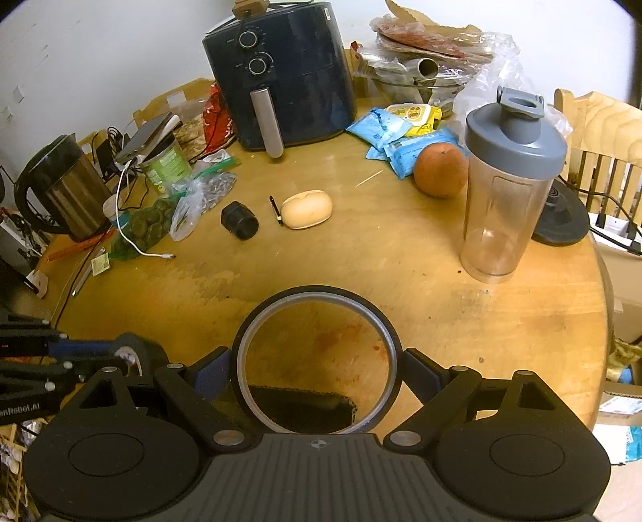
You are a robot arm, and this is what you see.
Question: Straight-line distance, the beige oval case at x=306, y=209 to the orange at x=439, y=171, in mm? Roughly is fine. Return JSON.
Answer: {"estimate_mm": 184}

Question: How far is the tape roll at x=148, y=349 from me, looking through this camera, in mm? Roughly is fine. Return JSON.
Answer: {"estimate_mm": 170}

Question: How far back from the lens is the small black cylinder at x=238, y=221, in mm? Roughly is fine. Return JSON.
Answer: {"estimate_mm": 400}

Question: Find the depth of the surface at x=426, y=327. Report lengths in mm. Roughly is fine. Return JSON.
Answer: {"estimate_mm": 290}

Question: Distance of the beige oval case at x=306, y=209 from the lens, in mm? Roughly is fine. Return JSON.
Answer: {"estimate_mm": 384}

Question: Depth to the dark air fryer at x=280, y=80, please. Report lengths in mm. Roughly is fine. Return JSON.
Answer: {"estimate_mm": 445}

Question: how far away is the orange at x=439, y=171 from the camera in this shot
Report lengths in mm. Roughly is fine. Return JSON.
Answer: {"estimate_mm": 356}

